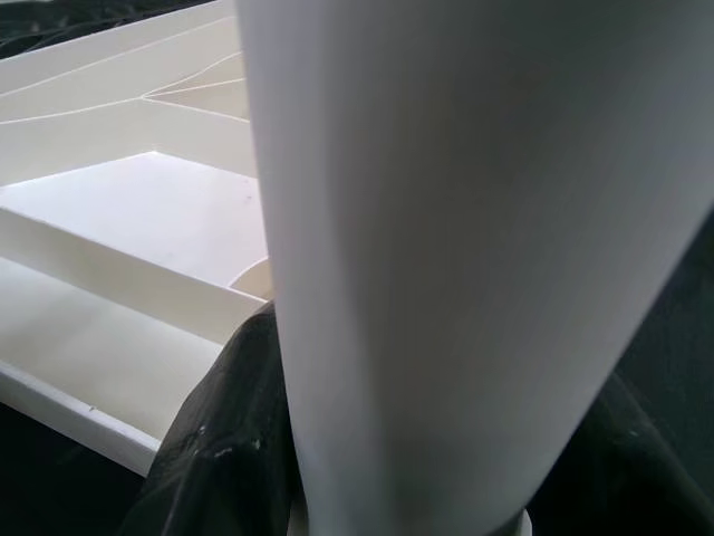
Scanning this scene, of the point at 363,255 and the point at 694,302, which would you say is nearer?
the point at 363,255

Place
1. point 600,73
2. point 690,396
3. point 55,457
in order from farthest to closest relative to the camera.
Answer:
point 690,396
point 55,457
point 600,73

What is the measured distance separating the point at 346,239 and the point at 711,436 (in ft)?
0.595

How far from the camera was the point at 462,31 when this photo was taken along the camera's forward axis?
0.045 metres

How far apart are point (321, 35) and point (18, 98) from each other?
1.051 feet

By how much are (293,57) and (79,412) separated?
4.53 inches

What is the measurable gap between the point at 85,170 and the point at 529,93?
0.273 m

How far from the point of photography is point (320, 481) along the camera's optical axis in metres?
0.061

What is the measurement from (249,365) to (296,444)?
13 millimetres

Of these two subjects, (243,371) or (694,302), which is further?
(694,302)

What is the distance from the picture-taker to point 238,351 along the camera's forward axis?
6.4 centimetres

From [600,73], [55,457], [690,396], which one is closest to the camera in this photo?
[600,73]

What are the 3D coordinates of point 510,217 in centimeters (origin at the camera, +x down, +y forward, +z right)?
(-0.5, 5.3, 1.8)

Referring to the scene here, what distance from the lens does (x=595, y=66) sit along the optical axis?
4.5 cm

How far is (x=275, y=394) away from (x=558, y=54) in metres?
0.052

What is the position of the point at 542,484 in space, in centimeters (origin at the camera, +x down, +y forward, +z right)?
(3.0, 6.1, 2.5)

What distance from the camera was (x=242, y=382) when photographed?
2.39 inches

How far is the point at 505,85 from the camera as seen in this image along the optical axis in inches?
1.84

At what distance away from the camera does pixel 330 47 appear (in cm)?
4.9

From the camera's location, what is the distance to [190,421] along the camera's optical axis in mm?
58

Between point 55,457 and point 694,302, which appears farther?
point 694,302

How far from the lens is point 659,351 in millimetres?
196

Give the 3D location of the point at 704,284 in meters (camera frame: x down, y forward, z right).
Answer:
(0.011, 0.235, 0.182)
